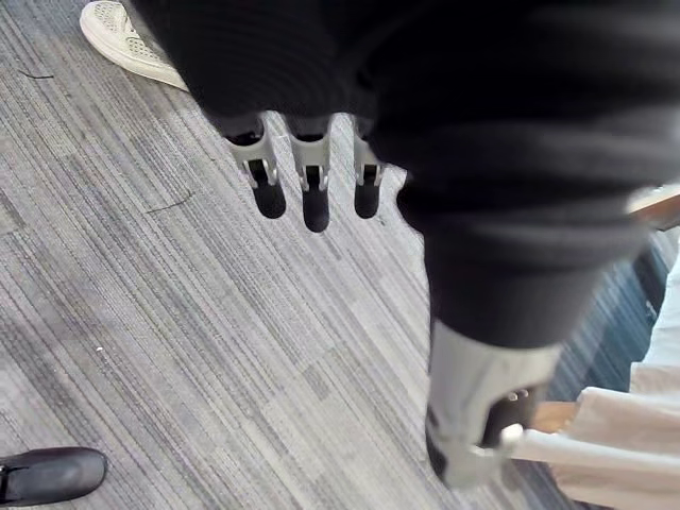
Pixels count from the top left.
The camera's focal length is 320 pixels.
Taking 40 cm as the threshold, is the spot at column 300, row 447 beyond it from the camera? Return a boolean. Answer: True
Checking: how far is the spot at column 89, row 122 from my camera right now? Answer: 51 cm.
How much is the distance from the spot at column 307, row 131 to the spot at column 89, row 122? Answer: 58 cm.
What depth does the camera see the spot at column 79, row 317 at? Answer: 46 cm.
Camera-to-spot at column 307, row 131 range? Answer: 13 cm.
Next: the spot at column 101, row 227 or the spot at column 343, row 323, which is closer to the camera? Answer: The spot at column 101, row 227.
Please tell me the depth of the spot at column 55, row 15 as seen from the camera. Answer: 51 cm.
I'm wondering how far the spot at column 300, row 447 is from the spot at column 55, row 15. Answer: 83 cm.
